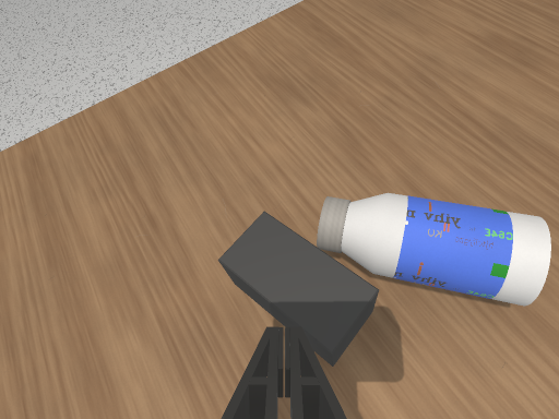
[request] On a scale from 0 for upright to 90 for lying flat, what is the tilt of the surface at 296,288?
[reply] 90°
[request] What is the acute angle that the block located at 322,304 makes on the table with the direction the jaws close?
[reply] 40°
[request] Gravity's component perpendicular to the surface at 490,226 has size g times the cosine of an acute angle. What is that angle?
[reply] 6°
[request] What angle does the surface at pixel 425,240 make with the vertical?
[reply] 63°
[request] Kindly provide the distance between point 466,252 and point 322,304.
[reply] 3 inches
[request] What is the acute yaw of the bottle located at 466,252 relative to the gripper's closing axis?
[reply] 16°
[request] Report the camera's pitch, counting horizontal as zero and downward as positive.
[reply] 58°
